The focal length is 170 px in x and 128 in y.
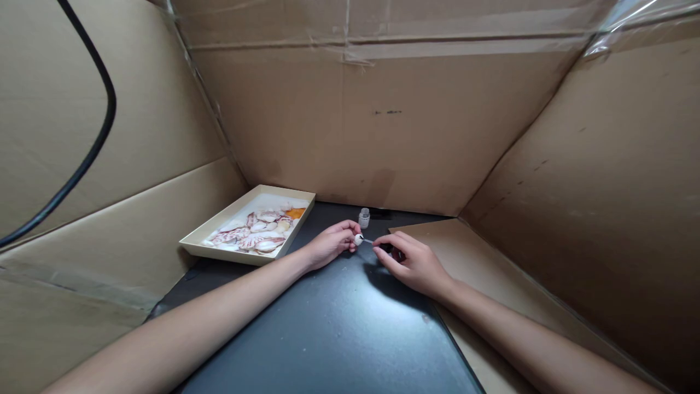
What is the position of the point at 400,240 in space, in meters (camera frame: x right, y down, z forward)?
(0.085, 0.091, 0.262)

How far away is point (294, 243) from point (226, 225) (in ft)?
0.503

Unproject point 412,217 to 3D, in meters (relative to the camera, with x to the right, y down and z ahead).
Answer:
(0.190, 0.083, 0.480)

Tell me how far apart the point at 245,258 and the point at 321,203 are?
0.265 meters

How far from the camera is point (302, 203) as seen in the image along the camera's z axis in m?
0.485

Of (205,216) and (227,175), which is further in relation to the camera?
(227,175)

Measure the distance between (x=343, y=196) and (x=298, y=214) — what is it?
0.423 ft

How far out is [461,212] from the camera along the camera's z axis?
16.58 inches

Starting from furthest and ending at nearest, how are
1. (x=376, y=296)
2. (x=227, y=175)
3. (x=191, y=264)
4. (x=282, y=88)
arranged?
(x=227, y=175)
(x=282, y=88)
(x=191, y=264)
(x=376, y=296)

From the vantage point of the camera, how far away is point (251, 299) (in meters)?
0.215

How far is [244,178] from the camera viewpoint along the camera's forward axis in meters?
0.472

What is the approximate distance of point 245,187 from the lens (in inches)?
17.90

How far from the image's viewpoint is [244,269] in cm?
32.2

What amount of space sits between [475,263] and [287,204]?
0.446 m

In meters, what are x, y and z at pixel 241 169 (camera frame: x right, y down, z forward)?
(-0.278, -0.090, 0.462)

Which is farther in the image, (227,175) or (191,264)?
(227,175)

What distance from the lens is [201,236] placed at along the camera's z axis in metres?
0.324

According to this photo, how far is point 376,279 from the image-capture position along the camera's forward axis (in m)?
0.287

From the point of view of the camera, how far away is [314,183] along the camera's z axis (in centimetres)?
44.1

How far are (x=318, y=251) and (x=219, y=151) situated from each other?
347mm

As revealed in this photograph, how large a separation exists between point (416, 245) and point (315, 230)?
231 mm

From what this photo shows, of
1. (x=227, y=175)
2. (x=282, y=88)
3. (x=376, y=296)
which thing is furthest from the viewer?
(x=227, y=175)

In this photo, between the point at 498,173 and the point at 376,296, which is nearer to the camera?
the point at 376,296
